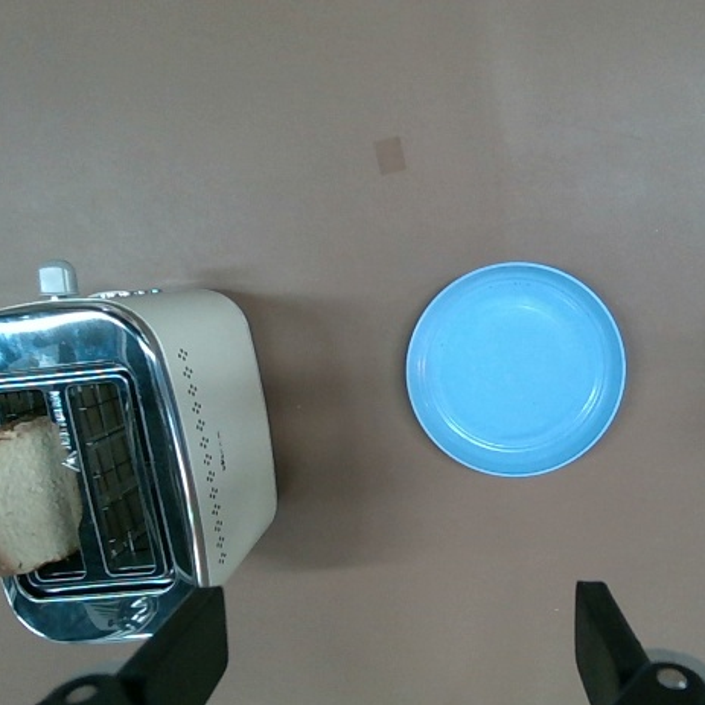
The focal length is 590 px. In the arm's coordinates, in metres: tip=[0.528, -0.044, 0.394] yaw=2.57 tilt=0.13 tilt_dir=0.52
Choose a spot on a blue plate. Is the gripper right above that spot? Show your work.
Blue plate: pixel (516, 358)
Where the gripper would land: (455, 354)
Offset right in the picture ≈ 0.057 m
Offset up in the picture ≈ -0.006 m
Picture right, in the arm's axes = (cos(yaw), sin(yaw)) = (cos(2.57), sin(2.57)) = (-0.841, 0.541)
Picture up, in the arm's axes = (-sin(yaw), cos(yaw)) = (-0.541, -0.841)
Move = offset right × picture right + offset up × picture up = 0.057 × (-0.841, 0.541) + (-0.006) × (-0.541, -0.841) = (-0.045, 0.036) m
Goal = tip + move = (0.528, -0.044) + (-0.045, 0.036) = (0.483, -0.008) m
Distance to move = √((-0.045)² + 0.036²) = 0.058 m
Lined up (within 0.02 m)? 0.058 ≥ 0.02, so no
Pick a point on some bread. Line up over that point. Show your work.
Bread: pixel (15, 501)
Where the gripper would land: (455, 354)
Offset right in the picture ≈ -0.284 m
Offset up in the picture ≈ -0.061 m
Picture right, in the arm's axes = (cos(yaw), sin(yaw)) = (cos(2.57), sin(2.57)) = (-0.841, 0.541)
Picture up, in the arm's axes = (-sin(yaw), cos(yaw)) = (-0.541, -0.841)
Move = offset right × picture right + offset up × picture up = -0.284 × (-0.841, 0.541) + (-0.061) × (-0.541, -0.841) = (0.272, -0.102) m
Goal = tip + move = (0.528, -0.044) + (0.272, -0.102) = (0.800, -0.146) m
Distance to move = √(0.272² + (-0.102)²) = 0.290 m
Lined up before moving (within 0.02 m)? 0.290 ≥ 0.02, so no
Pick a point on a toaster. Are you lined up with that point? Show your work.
Toaster: pixel (143, 376)
Where the gripper would land: (455, 354)
Offset right in the picture ≈ -0.199 m
Offset up in the picture ≈ 0.017 m (measured parallel to the ground, though from here the point appears below the landing spot)
Picture right, in the arm's axes = (cos(yaw), sin(yaw)) = (cos(2.57), sin(2.57)) = (-0.841, 0.541)
Picture up, in the arm's axes = (-sin(yaw), cos(yaw)) = (-0.541, -0.841)
Move = offset right × picture right + offset up × picture up = -0.199 × (-0.841, 0.541) + 0.017 × (-0.541, -0.841) = (0.158, -0.122) m
Goal = tip + move = (0.528, -0.044) + (0.158, -0.122) = (0.686, -0.166) m
Distance to move = √(0.158² + (-0.122)²) = 0.200 m
Lined up (within 0.02 m)? 0.200 ≥ 0.02, so no
